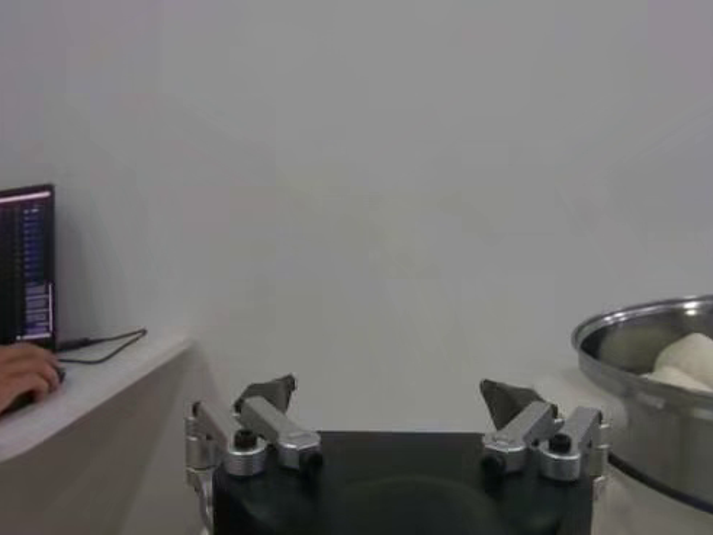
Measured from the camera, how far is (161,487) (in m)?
0.784

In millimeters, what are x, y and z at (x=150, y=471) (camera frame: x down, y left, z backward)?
(332, 336, -783)

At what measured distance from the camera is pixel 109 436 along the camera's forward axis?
0.785m

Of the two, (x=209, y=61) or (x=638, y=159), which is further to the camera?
(x=209, y=61)

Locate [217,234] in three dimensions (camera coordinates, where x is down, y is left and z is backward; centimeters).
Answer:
(-4.9, 21.0, -72.6)

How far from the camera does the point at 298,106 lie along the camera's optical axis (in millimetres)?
690

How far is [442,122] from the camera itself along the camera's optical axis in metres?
0.664

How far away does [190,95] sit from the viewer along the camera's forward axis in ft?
2.324

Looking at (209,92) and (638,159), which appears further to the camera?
(209,92)

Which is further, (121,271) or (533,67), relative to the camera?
(121,271)

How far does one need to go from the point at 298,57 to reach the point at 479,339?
0.480 m

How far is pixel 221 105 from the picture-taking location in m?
0.704

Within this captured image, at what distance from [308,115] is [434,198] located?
8.53 inches

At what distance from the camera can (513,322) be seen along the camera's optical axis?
2.232 ft

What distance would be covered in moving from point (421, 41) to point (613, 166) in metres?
0.313

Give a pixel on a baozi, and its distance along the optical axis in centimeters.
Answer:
(700,364), 40.8 centimeters

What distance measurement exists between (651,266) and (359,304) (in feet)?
1.353

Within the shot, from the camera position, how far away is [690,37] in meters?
0.603
